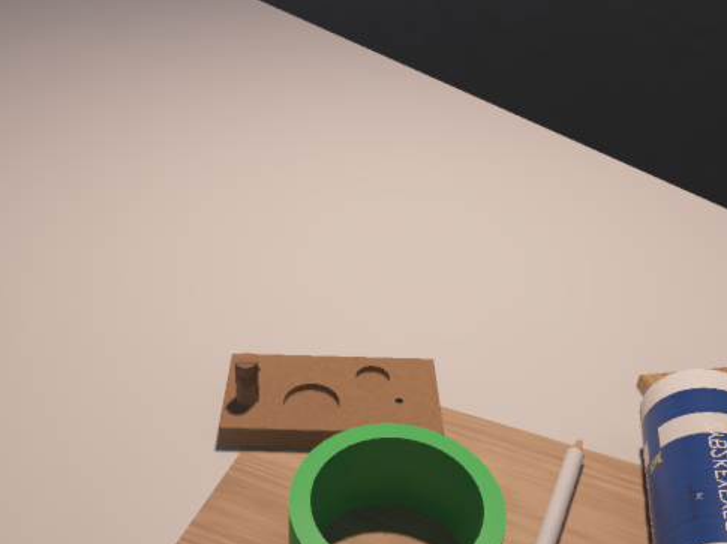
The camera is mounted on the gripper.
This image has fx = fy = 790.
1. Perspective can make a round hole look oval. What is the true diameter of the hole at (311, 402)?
around 32 mm
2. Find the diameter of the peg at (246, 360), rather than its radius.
around 13 mm
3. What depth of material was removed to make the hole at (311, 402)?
around 4 mm
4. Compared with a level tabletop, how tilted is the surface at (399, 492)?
around 90°
